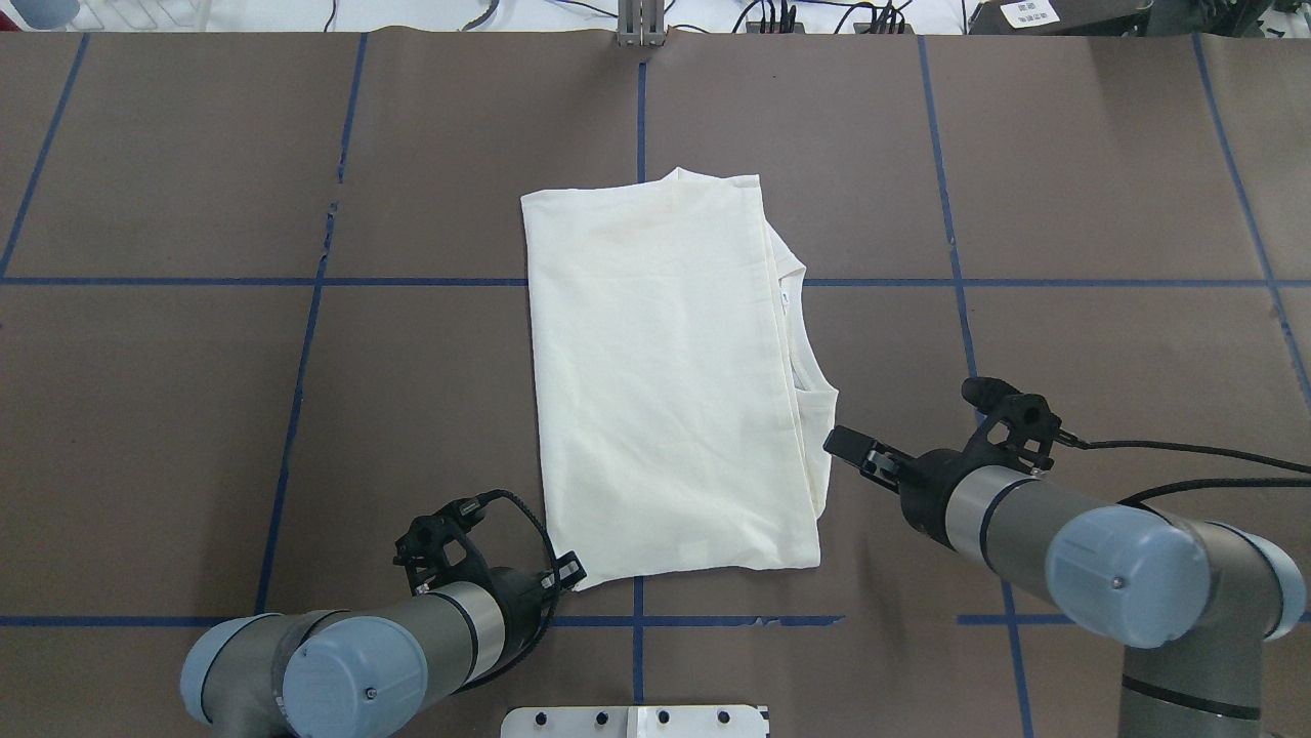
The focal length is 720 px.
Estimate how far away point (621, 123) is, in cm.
98.2
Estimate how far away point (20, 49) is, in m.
1.023
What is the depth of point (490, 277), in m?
0.897
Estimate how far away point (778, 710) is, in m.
0.731
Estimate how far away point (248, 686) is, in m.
0.482
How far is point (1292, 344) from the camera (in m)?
0.874
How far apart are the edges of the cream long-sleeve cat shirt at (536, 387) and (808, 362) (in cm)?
32.3
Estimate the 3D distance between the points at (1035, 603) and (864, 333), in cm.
34.9
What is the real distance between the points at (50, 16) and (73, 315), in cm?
55.2
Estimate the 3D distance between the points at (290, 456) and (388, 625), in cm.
43.5
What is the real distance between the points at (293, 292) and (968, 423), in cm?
83.3
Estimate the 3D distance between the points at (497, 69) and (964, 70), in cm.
66.7
